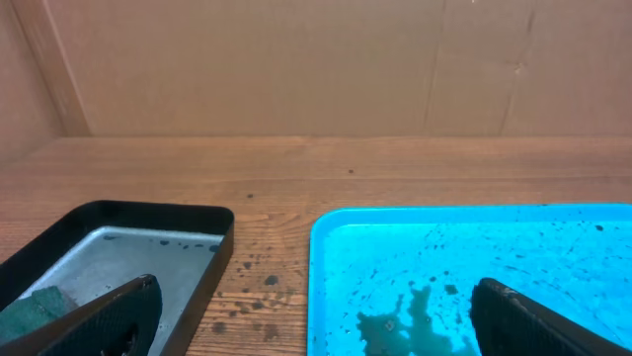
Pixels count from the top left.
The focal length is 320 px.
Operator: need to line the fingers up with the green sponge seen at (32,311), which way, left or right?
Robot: left
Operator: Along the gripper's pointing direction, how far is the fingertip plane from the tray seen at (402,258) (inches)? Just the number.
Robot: 7.4
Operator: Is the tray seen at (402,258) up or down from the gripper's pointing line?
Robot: down
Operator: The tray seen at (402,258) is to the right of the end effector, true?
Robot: yes
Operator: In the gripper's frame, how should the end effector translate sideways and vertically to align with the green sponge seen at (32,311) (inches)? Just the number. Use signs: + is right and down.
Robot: [-8.5, 4.9]
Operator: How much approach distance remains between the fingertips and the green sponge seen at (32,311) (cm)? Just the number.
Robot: 10.0
